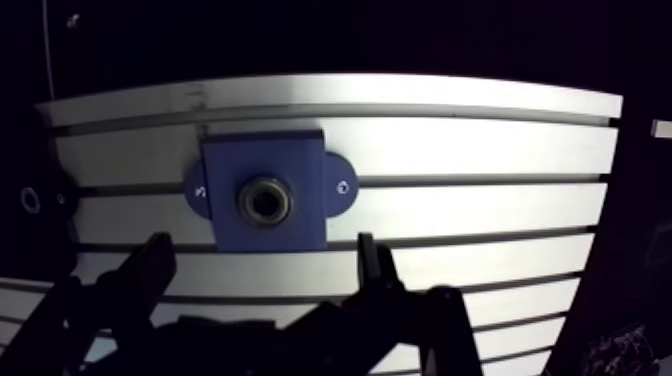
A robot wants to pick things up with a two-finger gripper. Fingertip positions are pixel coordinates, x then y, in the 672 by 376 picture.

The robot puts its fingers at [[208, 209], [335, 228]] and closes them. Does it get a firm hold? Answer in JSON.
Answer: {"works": true}

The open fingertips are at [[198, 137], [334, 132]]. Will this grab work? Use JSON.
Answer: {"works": true}

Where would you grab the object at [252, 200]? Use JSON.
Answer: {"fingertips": [[203, 189], [335, 185]]}

